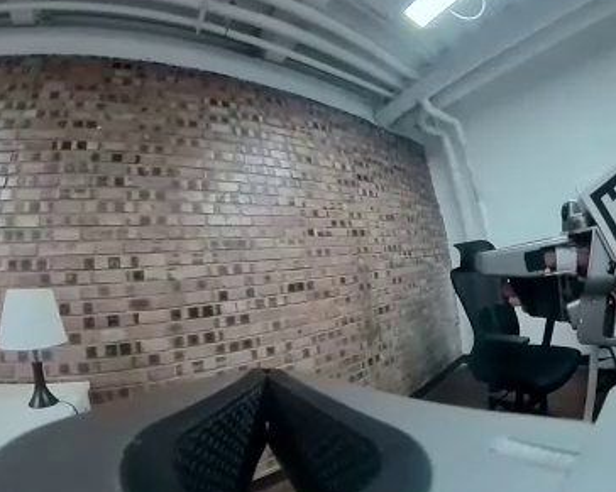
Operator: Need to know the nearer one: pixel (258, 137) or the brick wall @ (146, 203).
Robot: Closer: the brick wall @ (146, 203)
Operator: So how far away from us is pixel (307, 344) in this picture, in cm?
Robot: I'd say 133.8 cm.
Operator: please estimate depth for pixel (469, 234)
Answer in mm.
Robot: Close to 2270 mm.
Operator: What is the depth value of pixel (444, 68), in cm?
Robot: 174.8 cm.
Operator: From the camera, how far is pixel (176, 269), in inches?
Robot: I'd estimate 39.5 in.
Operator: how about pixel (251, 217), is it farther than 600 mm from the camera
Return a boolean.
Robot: true
